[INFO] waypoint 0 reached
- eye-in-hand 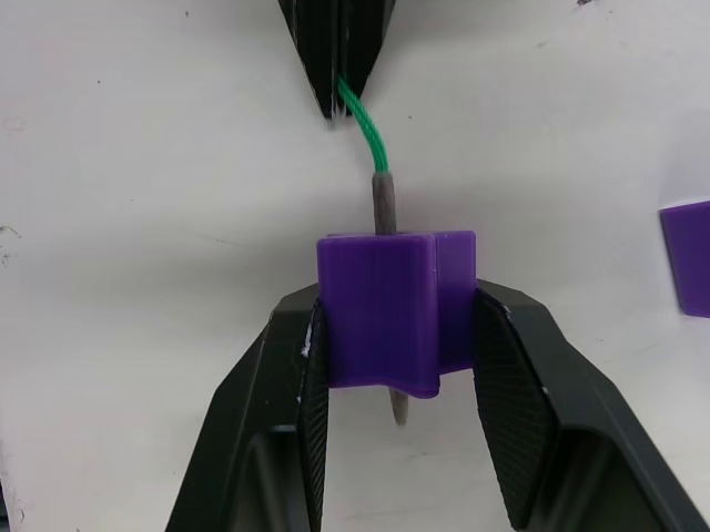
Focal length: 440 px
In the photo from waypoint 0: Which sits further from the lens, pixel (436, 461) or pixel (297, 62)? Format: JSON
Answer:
{"estimate": "pixel (297, 62)"}
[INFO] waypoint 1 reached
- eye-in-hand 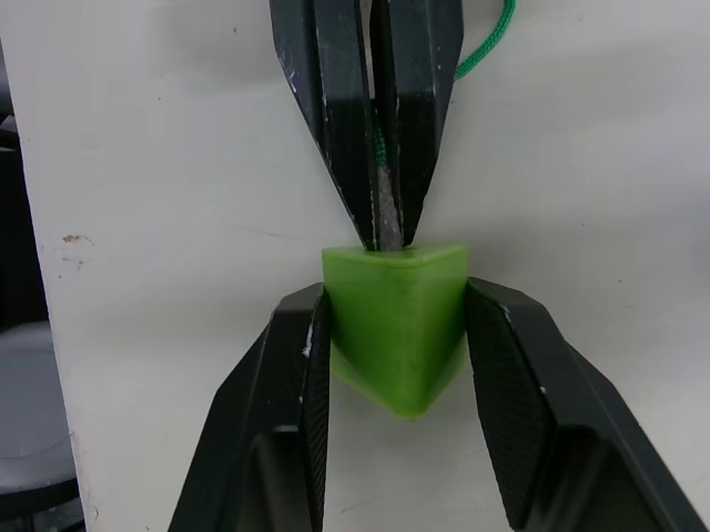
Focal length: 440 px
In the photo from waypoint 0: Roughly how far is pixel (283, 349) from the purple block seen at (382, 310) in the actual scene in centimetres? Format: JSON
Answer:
{"estimate_cm": 2.0}
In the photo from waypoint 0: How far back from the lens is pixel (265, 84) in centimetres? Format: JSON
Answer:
{"estimate_cm": 10.6}
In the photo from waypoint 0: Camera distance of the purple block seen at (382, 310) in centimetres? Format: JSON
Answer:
{"estimate_cm": 8.0}
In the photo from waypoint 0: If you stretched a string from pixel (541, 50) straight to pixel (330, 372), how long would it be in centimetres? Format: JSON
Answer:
{"estimate_cm": 9.9}
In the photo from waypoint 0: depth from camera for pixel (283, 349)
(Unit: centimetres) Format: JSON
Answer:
{"estimate_cm": 6.9}
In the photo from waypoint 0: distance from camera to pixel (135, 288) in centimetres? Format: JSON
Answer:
{"estimate_cm": 10.4}
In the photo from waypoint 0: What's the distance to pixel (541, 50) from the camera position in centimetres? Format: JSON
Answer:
{"estimate_cm": 11.3}
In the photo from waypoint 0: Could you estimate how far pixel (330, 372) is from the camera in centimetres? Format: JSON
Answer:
{"estimate_cm": 8.4}
